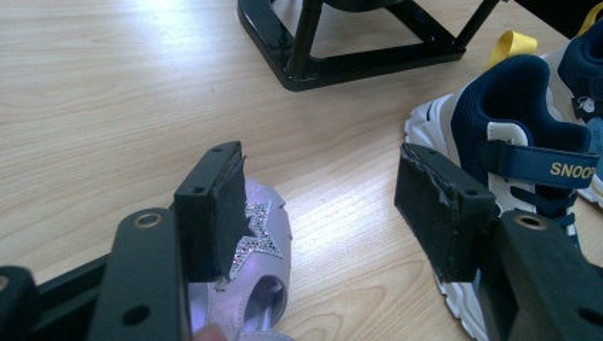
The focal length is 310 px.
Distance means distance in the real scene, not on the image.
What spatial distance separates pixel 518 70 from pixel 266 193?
0.648 feet

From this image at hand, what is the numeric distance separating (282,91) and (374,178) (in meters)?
0.119

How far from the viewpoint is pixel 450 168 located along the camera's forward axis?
0.087 meters

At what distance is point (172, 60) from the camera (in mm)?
285

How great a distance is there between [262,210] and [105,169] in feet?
0.401

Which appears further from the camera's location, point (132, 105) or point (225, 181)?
point (132, 105)

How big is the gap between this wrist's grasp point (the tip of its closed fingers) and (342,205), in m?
0.129

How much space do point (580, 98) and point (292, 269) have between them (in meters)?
0.331

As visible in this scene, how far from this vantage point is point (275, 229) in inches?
6.56

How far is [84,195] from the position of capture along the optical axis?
0.649 feet

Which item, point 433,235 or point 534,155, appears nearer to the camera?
point 433,235

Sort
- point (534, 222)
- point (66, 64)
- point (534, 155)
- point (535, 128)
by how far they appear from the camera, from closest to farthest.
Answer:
point (534, 222) < point (534, 155) < point (535, 128) < point (66, 64)

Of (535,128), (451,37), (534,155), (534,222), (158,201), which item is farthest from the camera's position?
(451,37)

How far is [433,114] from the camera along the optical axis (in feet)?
0.875

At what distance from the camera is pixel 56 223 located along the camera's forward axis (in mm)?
185

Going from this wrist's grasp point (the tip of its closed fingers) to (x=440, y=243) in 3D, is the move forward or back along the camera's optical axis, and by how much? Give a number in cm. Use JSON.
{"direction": "back", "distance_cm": 2.9}

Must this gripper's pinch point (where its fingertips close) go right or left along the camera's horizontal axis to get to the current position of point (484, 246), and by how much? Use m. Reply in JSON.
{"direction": "right", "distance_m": 0.035}

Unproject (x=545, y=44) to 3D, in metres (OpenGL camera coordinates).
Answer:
(0.397, 0.205, -0.498)

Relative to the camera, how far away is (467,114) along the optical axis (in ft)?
0.728

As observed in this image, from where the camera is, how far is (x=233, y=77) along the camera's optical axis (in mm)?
290

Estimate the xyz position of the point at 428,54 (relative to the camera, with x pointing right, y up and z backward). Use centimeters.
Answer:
(15.4, 14.1, -37.2)

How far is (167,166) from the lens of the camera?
0.222 metres

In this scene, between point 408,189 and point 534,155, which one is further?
point 534,155

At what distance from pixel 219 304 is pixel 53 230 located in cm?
13.6

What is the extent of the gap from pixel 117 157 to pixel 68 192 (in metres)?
0.037

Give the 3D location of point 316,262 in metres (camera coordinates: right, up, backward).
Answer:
(0.010, -0.061, -0.207)

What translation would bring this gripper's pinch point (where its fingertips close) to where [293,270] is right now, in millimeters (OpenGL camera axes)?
(-15, -63, -89)
